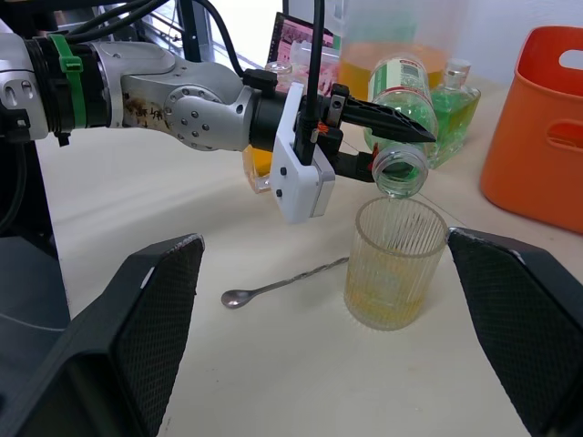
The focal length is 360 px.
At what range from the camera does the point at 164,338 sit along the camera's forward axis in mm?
74

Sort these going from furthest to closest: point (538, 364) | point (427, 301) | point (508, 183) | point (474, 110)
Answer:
point (474, 110), point (508, 183), point (427, 301), point (538, 364)

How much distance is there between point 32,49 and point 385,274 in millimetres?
280

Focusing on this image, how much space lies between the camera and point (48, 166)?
47.4cm

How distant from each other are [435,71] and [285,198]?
41.1 centimetres

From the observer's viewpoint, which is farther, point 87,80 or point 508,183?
point 508,183

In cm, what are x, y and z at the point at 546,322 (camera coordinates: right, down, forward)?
(4.7, 2.0, 6.5)

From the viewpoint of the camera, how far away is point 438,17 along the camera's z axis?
469 mm

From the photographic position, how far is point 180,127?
0.886 feet

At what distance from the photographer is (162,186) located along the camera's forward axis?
0.446m

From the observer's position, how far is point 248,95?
26.5 cm

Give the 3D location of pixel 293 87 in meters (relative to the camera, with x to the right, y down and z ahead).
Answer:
(0.004, -0.089, 0.252)

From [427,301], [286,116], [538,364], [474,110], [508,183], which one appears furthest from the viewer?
[474,110]

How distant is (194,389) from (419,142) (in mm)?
251

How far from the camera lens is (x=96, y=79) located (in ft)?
0.804

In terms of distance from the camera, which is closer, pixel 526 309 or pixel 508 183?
pixel 526 309

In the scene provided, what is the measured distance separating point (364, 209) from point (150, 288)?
226 mm

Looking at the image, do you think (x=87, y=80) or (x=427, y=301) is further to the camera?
(x=427, y=301)

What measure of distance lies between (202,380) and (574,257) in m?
0.380

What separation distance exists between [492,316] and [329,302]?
249 mm

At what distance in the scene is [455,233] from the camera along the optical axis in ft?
0.328

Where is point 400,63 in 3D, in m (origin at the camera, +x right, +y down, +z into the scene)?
(0.111, -0.149, 0.352)

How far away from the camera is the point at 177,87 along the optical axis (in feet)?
0.842
